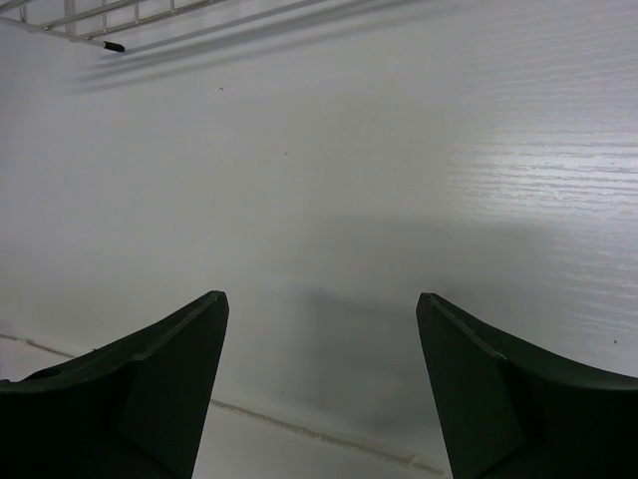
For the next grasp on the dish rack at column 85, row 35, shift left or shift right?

left

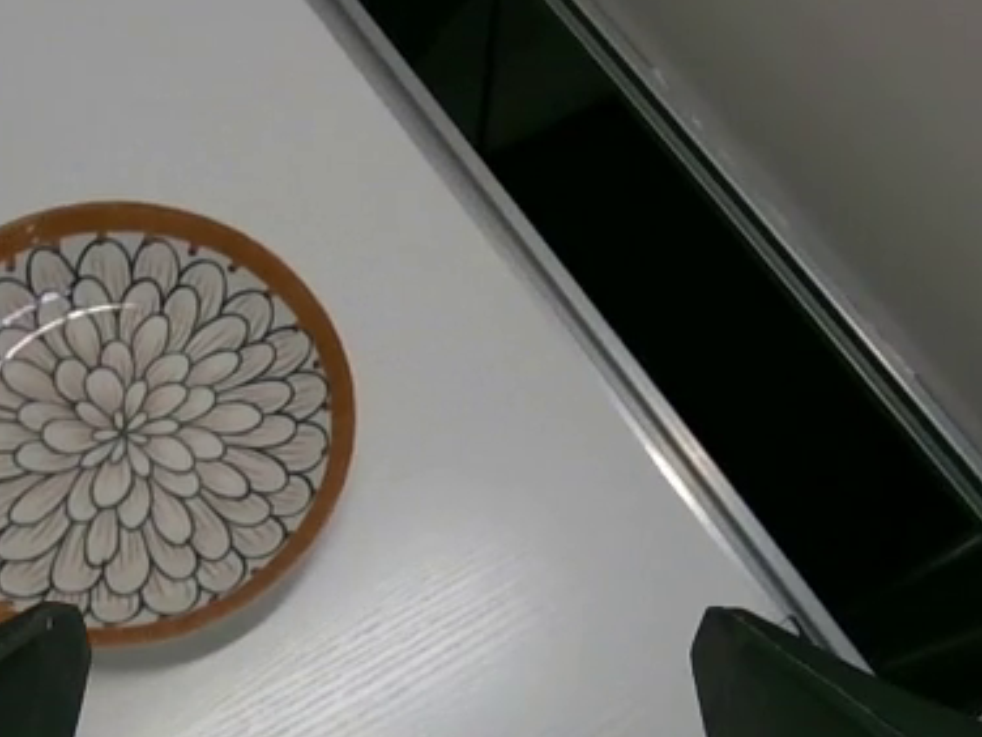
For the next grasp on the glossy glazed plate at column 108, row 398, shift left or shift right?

left

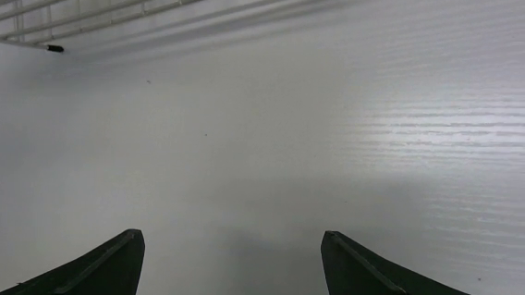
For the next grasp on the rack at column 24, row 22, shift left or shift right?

left

